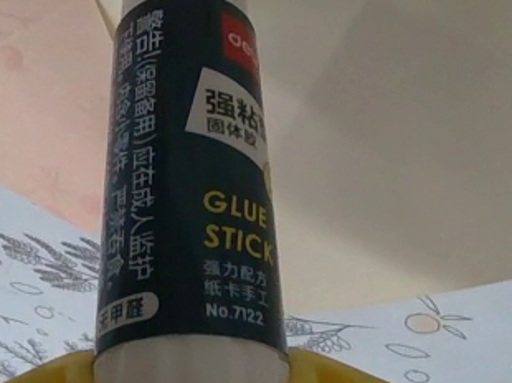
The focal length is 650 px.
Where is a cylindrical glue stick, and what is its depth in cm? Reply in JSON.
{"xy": [190, 370], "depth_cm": 7.5}
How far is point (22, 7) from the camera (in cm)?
14.4
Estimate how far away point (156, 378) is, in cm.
7.5
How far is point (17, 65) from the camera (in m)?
0.152
